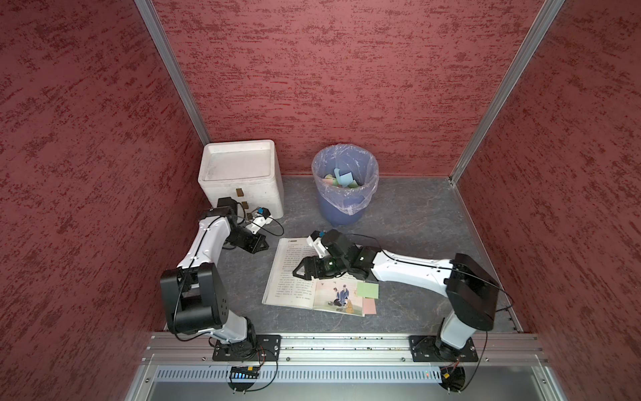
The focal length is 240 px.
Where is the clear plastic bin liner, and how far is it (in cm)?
(357, 162), 99.2 cm
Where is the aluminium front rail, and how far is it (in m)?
(293, 348), 0.768 m
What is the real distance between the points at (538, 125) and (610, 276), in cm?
47.0
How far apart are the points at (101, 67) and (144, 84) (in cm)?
14.3
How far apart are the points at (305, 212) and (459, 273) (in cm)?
70.1
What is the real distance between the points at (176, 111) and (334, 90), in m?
0.590
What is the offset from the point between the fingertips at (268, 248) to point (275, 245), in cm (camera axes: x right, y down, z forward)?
-0.4, 1.7, 13.9
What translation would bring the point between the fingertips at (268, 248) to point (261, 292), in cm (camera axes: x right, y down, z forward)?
-2.7, 16.1, 1.3
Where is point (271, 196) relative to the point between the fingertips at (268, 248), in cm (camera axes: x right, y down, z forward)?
-0.8, -18.2, 9.1
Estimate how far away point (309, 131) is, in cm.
106.6
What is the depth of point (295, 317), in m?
0.815
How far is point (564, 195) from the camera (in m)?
0.690
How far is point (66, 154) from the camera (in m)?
0.517
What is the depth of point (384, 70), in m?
0.861
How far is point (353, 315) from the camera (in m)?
0.814
